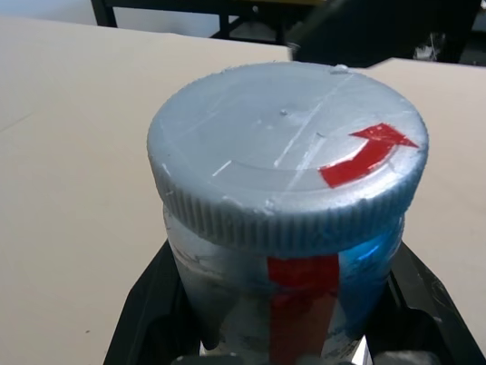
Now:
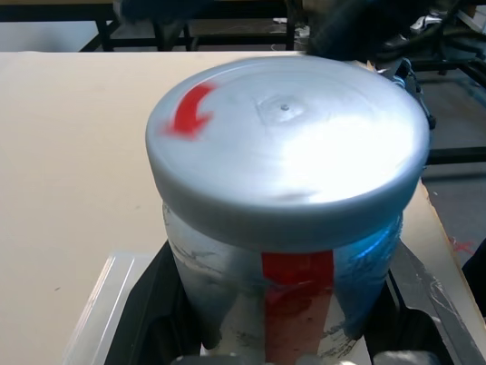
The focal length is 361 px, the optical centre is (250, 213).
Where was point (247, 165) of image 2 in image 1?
moved
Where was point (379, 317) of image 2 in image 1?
on the gripper
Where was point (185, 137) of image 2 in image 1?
moved
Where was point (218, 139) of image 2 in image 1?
moved
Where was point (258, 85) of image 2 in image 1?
moved
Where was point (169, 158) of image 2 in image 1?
on the gripper
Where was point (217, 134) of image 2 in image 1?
moved
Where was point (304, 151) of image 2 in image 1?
moved
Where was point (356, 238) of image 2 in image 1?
on the gripper
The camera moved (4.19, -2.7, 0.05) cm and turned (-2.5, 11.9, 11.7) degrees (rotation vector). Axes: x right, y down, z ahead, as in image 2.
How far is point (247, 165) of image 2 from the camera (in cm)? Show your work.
Same point in image 1: it moved, so can't triangulate
Depth by eye: about 6.0 cm
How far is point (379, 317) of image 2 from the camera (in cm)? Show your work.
Same point in image 1: it moves with the camera, so can't triangulate
Depth by eye: about 8.7 cm
